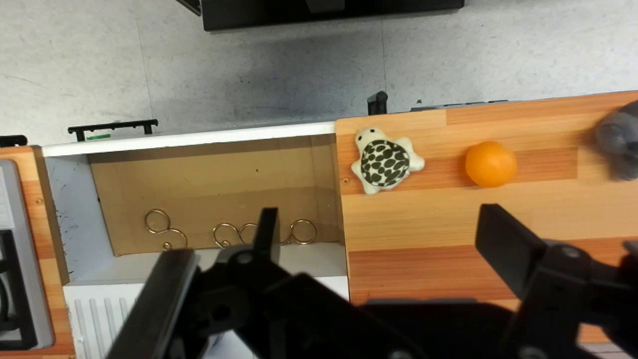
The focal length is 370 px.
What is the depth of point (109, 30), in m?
0.95
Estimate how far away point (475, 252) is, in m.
0.38
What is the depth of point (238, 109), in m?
0.97
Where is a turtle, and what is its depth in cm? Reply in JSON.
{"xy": [385, 161], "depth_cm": 34.8}
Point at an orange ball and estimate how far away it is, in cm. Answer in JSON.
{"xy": [490, 164], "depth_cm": 32.7}
